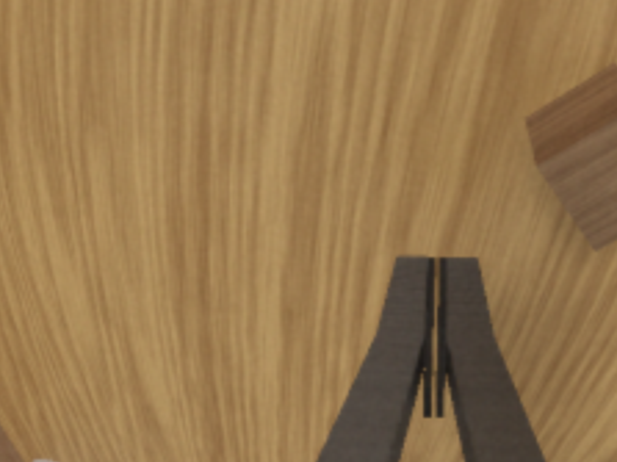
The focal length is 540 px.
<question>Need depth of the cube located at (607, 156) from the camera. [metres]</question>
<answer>0.092 m.</answer>
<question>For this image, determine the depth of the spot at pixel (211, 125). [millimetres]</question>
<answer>143 mm.</answer>
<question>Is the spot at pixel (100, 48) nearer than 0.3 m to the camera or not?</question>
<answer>Yes.</answer>
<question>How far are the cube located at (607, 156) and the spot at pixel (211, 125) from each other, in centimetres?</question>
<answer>10.0 cm.</answer>
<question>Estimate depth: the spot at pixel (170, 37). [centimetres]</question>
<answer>13.2 cm.</answer>
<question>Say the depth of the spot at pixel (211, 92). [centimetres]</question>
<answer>13.7 cm.</answer>
